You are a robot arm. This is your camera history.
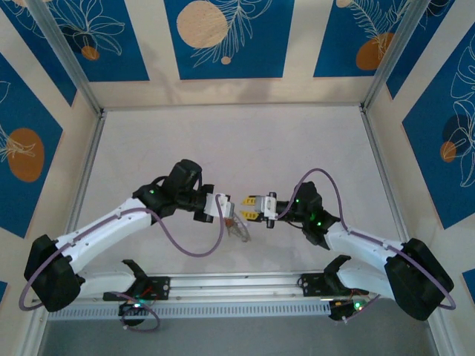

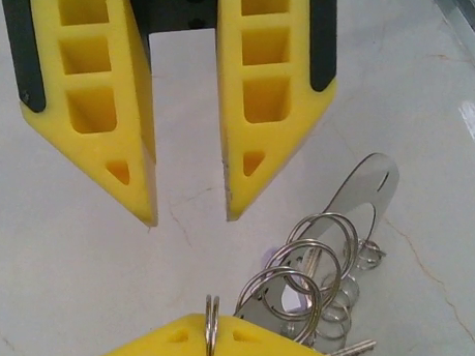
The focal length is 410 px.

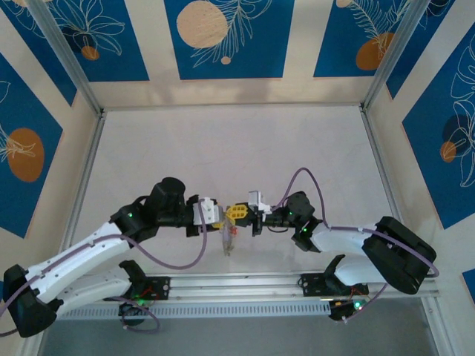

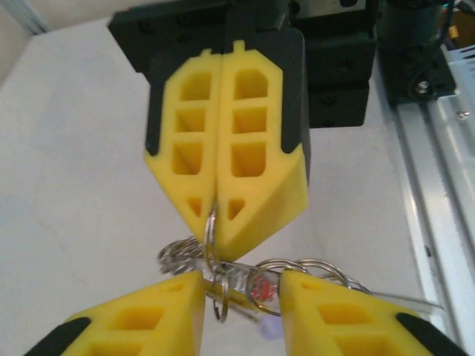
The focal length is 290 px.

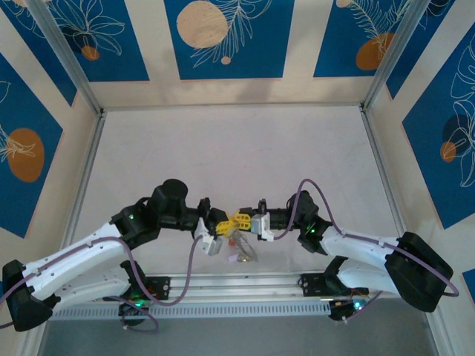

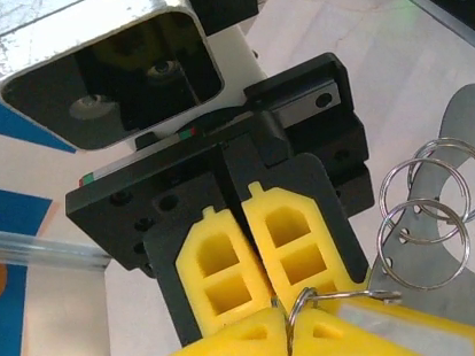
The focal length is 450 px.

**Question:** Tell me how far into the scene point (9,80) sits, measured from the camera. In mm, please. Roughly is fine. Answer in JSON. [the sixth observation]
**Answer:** {"answer_mm": 87}

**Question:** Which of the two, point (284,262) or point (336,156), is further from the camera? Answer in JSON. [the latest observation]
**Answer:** {"answer": "point (336,156)"}

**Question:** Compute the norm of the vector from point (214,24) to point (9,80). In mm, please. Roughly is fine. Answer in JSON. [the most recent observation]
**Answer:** {"answer_mm": 43}

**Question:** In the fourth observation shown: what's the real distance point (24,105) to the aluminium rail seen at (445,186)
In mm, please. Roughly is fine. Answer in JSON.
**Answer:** {"answer_mm": 675}

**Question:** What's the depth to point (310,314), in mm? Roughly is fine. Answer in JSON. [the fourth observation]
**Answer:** {"answer_mm": 64}

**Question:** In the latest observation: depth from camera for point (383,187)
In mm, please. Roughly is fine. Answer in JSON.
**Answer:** {"answer_mm": 348}

